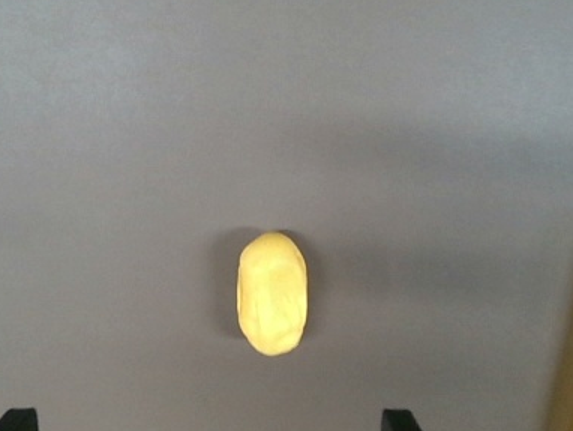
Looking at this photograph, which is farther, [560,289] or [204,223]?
[560,289]

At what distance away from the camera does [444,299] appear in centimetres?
47.9

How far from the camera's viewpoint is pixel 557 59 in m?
0.45

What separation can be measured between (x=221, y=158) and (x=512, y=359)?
0.961 ft

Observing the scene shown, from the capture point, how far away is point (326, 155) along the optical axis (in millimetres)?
448

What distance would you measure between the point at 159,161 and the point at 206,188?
4.1 cm

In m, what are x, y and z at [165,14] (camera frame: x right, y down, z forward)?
(-0.088, -0.145, 0.418)

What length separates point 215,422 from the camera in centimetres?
48.6

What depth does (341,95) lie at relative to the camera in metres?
0.44

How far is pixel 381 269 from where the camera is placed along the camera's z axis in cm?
47.0

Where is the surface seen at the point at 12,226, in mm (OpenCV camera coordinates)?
(-214, 8, 439)

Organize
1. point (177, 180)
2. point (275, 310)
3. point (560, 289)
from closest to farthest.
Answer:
point (275, 310), point (177, 180), point (560, 289)

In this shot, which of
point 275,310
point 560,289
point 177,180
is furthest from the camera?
point 560,289

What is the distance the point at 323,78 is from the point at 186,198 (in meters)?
0.14

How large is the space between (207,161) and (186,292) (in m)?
0.11

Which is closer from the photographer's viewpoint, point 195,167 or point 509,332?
point 195,167

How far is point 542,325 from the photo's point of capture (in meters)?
0.49

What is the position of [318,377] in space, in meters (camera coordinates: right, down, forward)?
(0.026, 0.135, 0.485)

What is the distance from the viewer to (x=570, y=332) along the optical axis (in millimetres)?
492

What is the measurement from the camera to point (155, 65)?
42.5 centimetres

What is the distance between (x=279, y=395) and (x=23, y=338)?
0.711 feet

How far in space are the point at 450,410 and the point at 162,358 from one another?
0.25 meters
